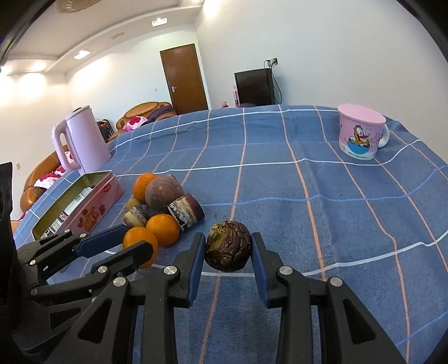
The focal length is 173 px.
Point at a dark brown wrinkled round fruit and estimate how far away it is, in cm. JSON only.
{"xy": [227, 246], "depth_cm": 10.4}
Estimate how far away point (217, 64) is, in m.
2.533
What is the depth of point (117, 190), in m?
0.265
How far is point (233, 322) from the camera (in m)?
0.101
